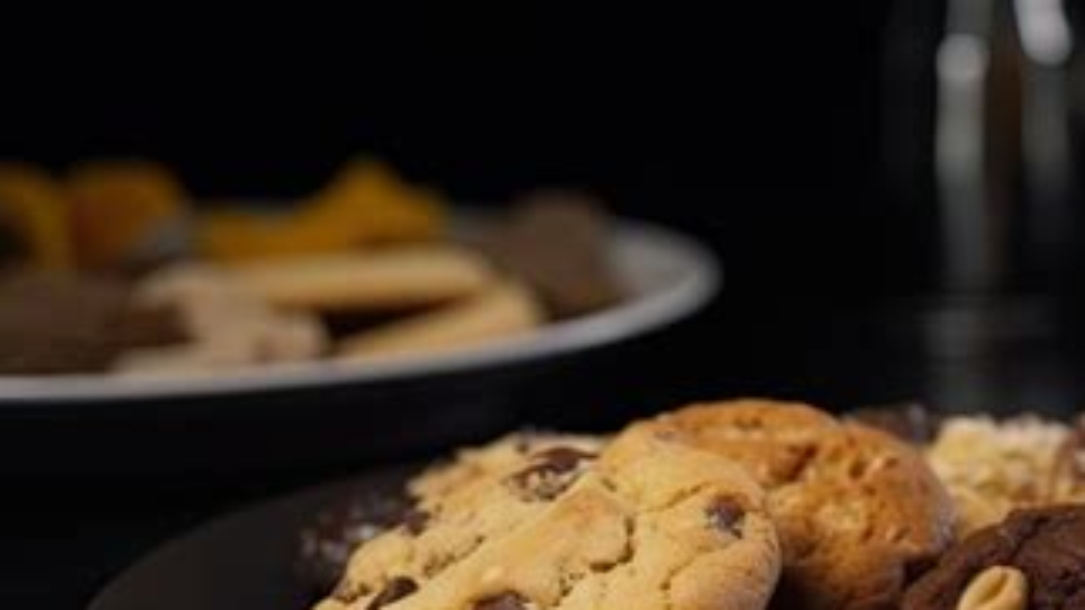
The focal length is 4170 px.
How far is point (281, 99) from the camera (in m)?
1.50
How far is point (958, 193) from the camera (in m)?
1.18
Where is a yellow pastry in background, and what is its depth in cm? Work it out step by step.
Position in the image: (331, 217)
Endpoints: (200, 240), (439, 200)
Size in the image = √((439 − 200)² + (240 − 200)²) = 242 px
Real size ≈ 6.4 cm
Depth = focal length × real size ÷ size in the image = 4170 × 6.4 ÷ 242 = 110.3 cm
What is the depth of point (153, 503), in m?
0.93
